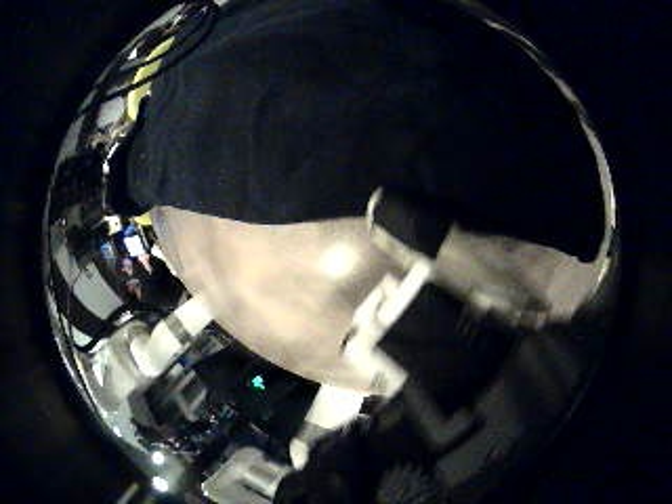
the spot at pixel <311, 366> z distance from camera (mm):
168
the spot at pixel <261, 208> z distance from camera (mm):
81
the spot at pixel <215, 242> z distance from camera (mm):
134
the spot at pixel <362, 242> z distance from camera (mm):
76
